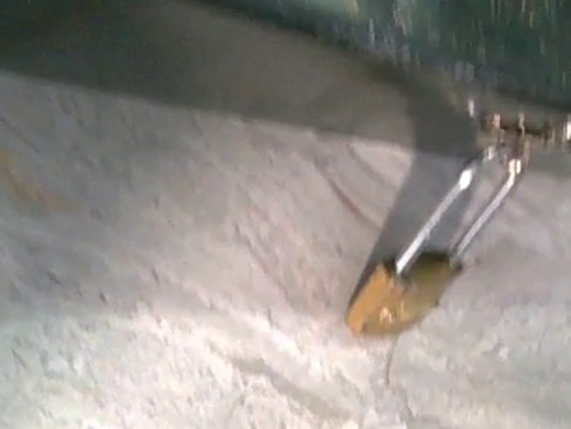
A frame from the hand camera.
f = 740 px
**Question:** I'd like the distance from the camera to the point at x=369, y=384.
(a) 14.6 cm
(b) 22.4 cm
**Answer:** b

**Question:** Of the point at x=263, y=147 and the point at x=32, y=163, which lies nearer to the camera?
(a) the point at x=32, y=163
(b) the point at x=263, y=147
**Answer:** a

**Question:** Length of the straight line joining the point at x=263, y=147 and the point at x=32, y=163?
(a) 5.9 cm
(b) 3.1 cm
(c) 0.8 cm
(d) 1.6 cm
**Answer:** a

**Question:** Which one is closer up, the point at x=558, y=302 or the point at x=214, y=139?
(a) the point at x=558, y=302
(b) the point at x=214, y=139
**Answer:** b

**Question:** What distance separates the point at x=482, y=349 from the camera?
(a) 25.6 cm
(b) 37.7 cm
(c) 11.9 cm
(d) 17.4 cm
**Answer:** a

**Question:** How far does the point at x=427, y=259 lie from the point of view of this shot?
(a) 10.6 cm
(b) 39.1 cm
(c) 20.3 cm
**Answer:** c

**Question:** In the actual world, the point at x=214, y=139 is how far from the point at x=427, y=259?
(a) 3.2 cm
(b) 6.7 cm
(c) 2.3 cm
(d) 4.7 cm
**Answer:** b

